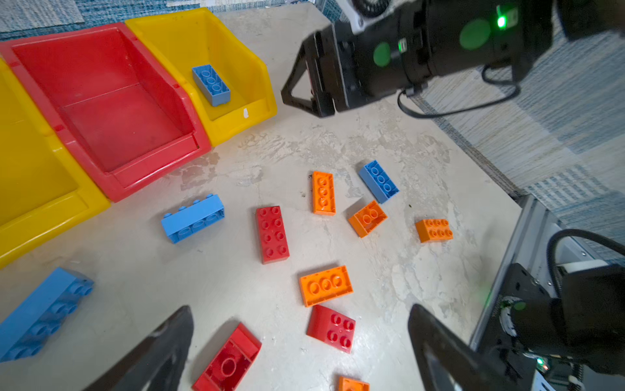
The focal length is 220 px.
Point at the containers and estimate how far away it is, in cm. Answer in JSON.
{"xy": [111, 102], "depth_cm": 30.0}
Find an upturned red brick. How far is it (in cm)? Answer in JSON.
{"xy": [227, 358], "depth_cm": 20.4}
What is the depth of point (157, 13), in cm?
42.5
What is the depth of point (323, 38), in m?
0.196
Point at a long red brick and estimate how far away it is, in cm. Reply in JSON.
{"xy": [272, 234], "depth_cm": 27.1}
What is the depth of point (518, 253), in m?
0.394
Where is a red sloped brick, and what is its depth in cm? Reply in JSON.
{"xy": [331, 328], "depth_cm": 24.3}
